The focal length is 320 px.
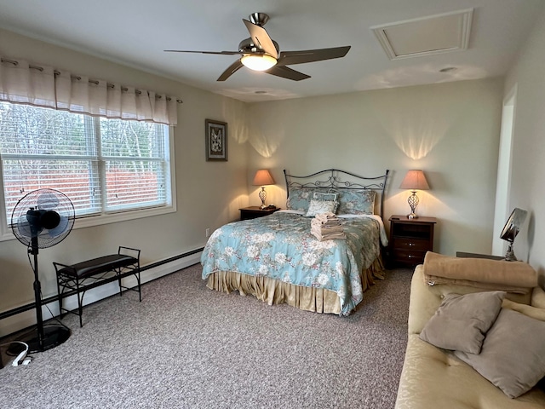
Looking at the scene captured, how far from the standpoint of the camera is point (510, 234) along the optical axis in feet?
7.61

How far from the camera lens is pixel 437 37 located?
110 inches

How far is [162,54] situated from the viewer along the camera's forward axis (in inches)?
128

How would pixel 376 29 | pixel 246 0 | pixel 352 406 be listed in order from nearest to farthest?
1. pixel 352 406
2. pixel 246 0
3. pixel 376 29

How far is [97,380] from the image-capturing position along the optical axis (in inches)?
82.9

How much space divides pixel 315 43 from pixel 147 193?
2590 mm

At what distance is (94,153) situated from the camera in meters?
3.33

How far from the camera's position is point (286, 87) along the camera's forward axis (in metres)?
4.54

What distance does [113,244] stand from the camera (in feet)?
11.7

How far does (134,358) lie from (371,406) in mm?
1660

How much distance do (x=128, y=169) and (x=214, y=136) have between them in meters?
1.56

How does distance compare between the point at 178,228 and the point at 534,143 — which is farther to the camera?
the point at 178,228

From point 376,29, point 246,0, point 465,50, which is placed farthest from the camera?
point 465,50

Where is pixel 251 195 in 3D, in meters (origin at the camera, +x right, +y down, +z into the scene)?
(-0.38, -0.16, 5.89)

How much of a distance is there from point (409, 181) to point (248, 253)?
241cm

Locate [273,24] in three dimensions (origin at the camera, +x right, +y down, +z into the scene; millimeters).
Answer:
(10, -1441, 2562)

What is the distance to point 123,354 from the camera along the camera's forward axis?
2.39 m

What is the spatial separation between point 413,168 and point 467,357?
137 inches

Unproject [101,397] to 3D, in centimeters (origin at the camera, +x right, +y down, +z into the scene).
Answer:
(-104, 118, 195)

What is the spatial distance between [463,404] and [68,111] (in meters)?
3.60

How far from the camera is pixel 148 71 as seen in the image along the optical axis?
3.80m

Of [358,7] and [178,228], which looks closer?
[358,7]
